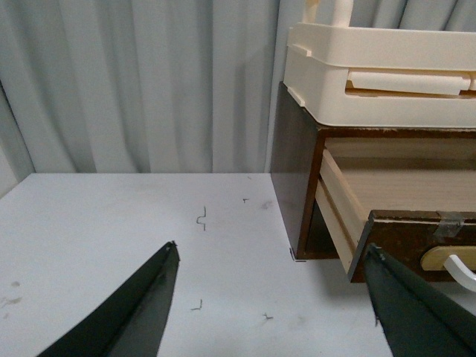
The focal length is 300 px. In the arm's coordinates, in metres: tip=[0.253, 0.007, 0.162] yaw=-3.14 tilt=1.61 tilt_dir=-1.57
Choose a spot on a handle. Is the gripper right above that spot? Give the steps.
Handle: at (343, 11)
Spot straight below the gripper: below the image
Offset right in the image ≈ 0.095 m
Offset up in the image ≈ 0.265 m
Image right, in the arm's axes = (cos(yaw), sin(yaw)) = (cos(-3.14), sin(-3.14)) = (-1.000, -0.002)
Image up, in the arm's axes = (-sin(yaw), cos(yaw)) = (0.002, -1.000)
Move = offset right * image right + offset up * image up = 0.095 * (-1.000, -0.002) + 0.265 * (0.002, -1.000) = (-0.094, -0.265) m
New position = tip + move = (0.253, 0.007) + (-0.094, -0.265) = (0.159, -0.258) m
Length of the move = sqrt((-0.094)^2 + (-0.265)^2) = 0.281 m
Lined up (within 0.02 m)? 0.281 >= 0.02, so no
